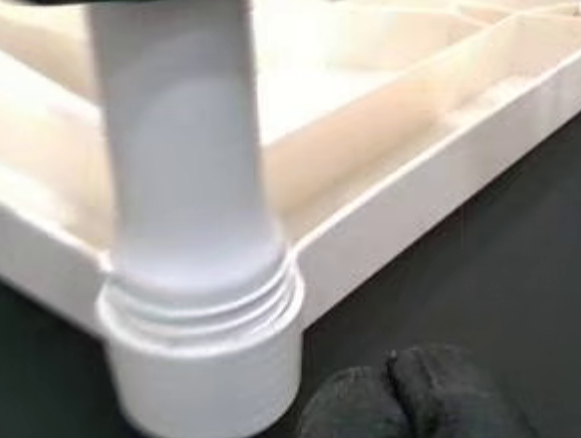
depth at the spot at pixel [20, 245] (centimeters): 28.2
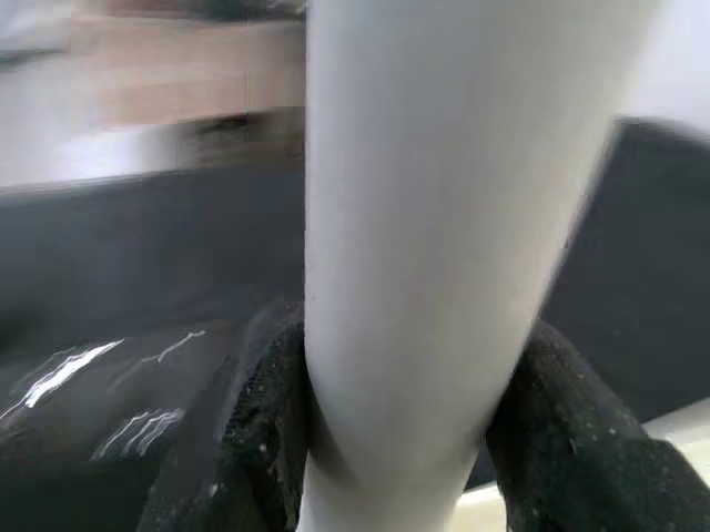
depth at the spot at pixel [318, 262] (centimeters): 6.1
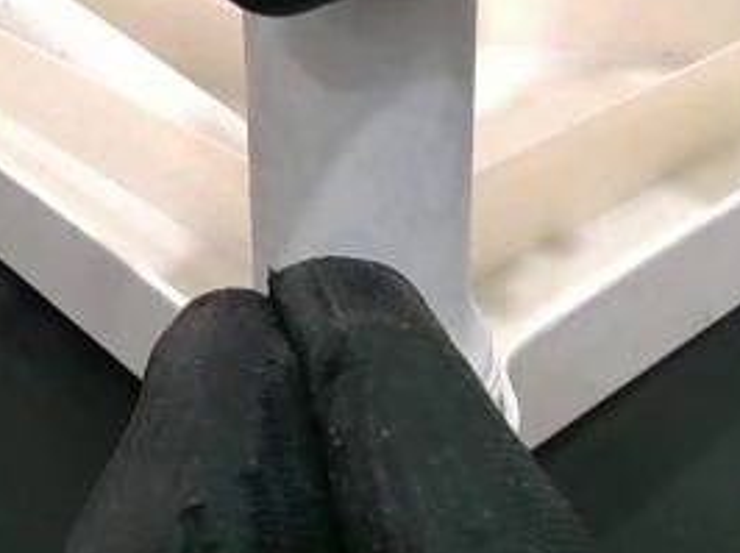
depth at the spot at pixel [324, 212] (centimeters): 15.2
